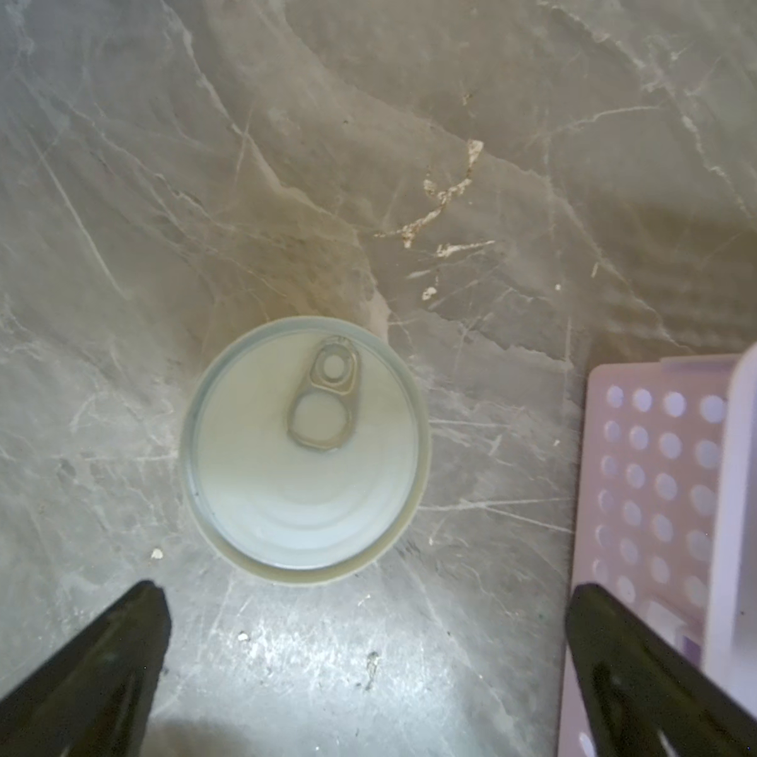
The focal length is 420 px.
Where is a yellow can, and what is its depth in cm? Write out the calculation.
Pixel: (306, 451)
Edges: (297, 583), (313, 317)
Size in pixels = √((313 - 297)² + (583 - 317)²) = 266 px
Actual size ≈ 7.5 cm
Distance = focal length × actual size / size in pixels = 420 × 7.5 / 266 = 11.8 cm
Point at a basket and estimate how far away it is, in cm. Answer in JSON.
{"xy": [656, 472], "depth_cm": 16.3}
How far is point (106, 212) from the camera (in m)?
0.169
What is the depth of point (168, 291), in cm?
17.5
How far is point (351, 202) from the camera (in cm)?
19.0
